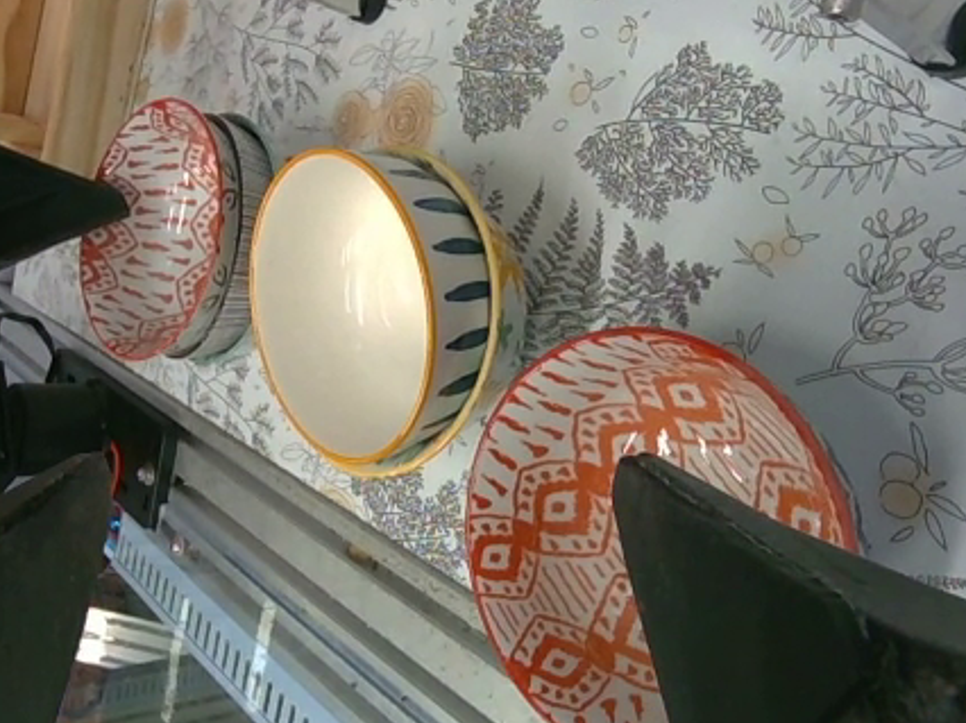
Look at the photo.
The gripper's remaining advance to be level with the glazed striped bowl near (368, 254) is 6.3 inches.
